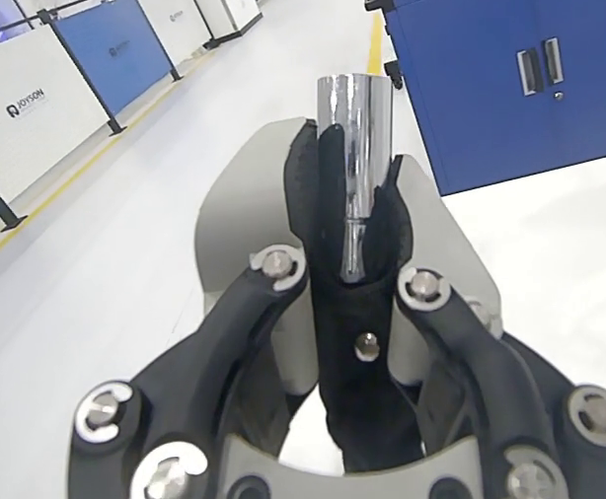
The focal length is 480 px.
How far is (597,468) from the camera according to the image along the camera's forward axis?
0.069 meters

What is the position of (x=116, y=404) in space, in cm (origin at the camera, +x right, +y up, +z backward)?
(-2.7, -2.3, -7.7)

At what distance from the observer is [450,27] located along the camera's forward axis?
956 millimetres

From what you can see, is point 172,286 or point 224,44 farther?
point 224,44

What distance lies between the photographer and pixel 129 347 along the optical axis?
1.745 metres

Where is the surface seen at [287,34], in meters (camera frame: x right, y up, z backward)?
(-0.189, 2.349, -4.936)

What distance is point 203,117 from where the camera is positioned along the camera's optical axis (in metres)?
3.598

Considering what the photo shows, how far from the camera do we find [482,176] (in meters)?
1.180

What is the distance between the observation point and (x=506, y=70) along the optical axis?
3.268 ft

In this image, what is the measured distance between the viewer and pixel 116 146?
3938mm

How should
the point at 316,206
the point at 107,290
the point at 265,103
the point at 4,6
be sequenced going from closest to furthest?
the point at 316,206 < the point at 107,290 < the point at 265,103 < the point at 4,6

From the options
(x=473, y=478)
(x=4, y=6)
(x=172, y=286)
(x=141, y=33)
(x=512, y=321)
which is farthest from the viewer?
(x=4, y=6)

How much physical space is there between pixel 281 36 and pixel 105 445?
5.444m

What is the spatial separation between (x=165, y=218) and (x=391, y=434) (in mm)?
2450

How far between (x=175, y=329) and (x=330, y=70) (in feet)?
7.617

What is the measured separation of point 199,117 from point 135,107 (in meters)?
1.496

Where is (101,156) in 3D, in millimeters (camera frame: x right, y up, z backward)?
(-1617, 748, -3877)

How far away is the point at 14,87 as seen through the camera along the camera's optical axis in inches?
132.91

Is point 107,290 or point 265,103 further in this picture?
point 265,103

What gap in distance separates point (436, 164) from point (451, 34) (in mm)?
337

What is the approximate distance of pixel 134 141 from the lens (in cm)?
387.5

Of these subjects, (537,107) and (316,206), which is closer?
(316,206)
